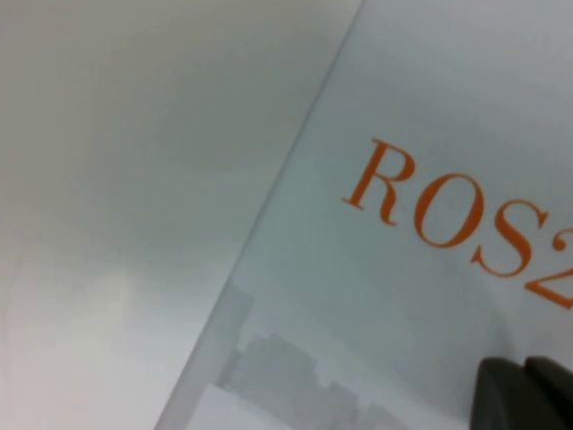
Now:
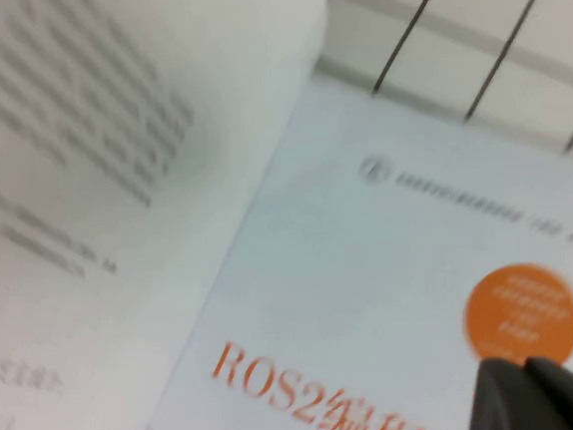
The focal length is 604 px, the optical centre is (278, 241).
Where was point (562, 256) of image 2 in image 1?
out of view
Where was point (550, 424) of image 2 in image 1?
on the gripper
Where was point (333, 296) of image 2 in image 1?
out of view
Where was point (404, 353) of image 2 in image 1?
out of view
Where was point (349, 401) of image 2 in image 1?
out of view
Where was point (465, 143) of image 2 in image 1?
out of view
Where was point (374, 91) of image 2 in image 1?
out of view
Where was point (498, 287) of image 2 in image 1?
out of view
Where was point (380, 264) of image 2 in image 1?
out of view
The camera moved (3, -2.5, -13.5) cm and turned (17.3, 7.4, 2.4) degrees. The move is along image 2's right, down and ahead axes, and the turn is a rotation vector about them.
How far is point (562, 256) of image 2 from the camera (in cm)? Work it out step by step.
In image 1: out of view, so can't triangulate
Estimated depth ≈ 27.5 cm
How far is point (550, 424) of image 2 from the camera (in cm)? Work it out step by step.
In image 1: it moves with the camera, so can't triangulate
Estimated depth ≈ 9.0 cm
